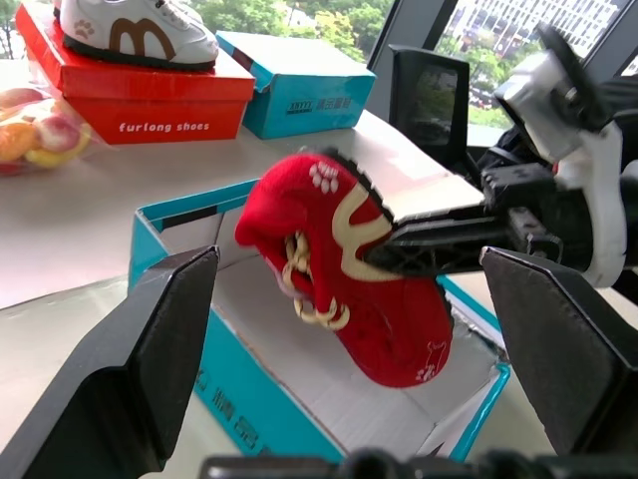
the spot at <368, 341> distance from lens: 8.7 inches.
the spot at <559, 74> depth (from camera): 6.6 inches.
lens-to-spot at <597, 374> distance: 2.5 inches.
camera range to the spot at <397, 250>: 7.9 inches.
